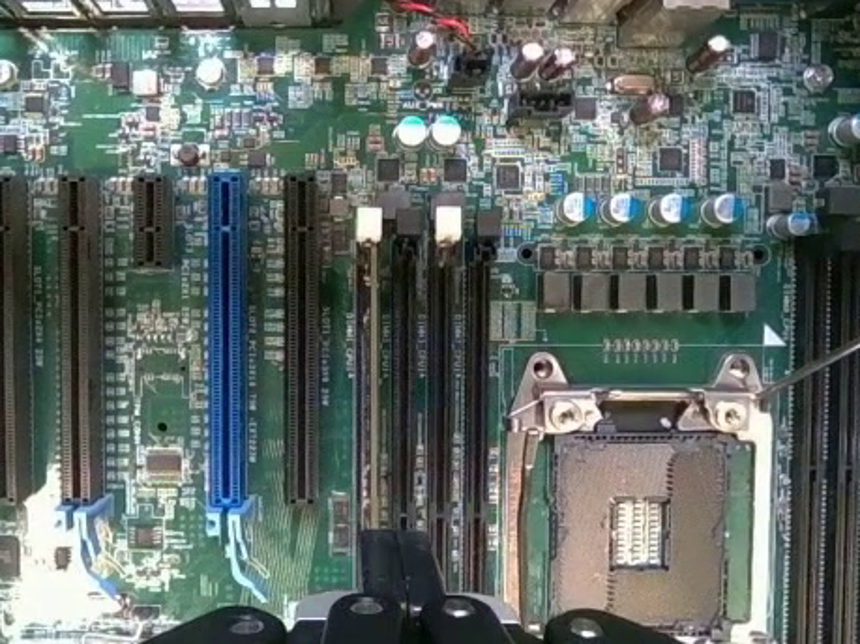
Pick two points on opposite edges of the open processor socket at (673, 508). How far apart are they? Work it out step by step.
Real size ≈ 7.7 cm
Endpoints: (505, 507), (771, 510)
Size in pixels = √((771 − 505)² + (510 − 507)²) = 266 px
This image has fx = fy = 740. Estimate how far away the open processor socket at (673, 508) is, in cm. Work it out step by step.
Distance from the camera = focal length × real size / size in pixels = 740 × 7.7 / 266 = 21.4 cm
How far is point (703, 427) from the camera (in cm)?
20.8
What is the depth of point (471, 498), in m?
0.208
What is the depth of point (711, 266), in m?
0.208
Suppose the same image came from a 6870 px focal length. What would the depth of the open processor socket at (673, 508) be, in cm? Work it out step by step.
Distance from the camera = focal length × real size / size in pixels = 6870 × 7.7 / 266 = 198.9 cm
